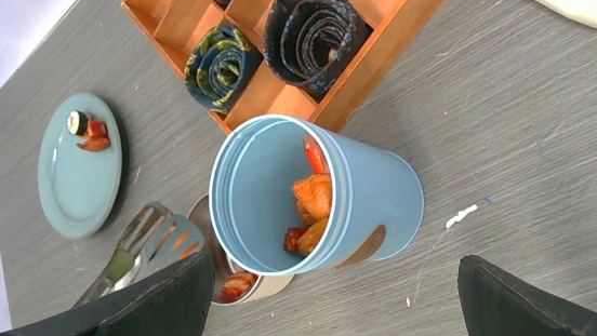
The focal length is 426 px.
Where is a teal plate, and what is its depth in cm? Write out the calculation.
Pixel: (71, 179)
Edge pixels: (76, 239), (85, 93)
Apparent span = √((85 − 76)² + (239 − 93)²) = 146 px
Actual span ≈ 21.7 cm
Depth = focal length × actual span ÷ apparent span = 426 × 21.7 ÷ 146 = 63.3 cm
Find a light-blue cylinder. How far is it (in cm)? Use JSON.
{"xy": [368, 202], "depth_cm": 28.2}
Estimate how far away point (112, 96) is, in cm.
62.1
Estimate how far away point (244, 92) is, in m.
0.429
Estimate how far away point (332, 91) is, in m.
0.376
